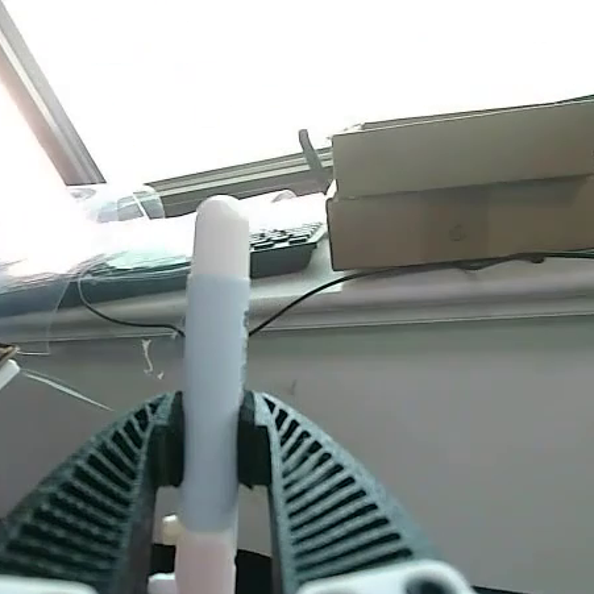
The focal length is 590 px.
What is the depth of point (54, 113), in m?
0.900
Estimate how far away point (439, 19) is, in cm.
68.1
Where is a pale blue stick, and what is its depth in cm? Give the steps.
Location: (214, 357)
Opposite edges: (184, 413), (238, 415)
Size in the image = √((238 − 184)² + (415 − 413)²) = 54 px
Real size ≈ 1.2 cm
Depth = focal length × real size ÷ size in the image = 590 × 1.2 ÷ 54 = 13.1 cm
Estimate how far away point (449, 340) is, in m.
0.424
